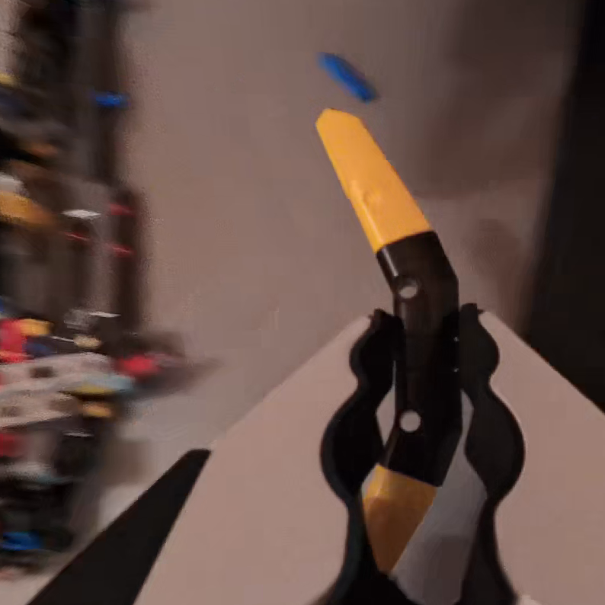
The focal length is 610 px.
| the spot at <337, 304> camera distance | 212 mm. |
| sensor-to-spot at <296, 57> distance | 256 mm. |
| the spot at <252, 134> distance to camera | 248 mm. |
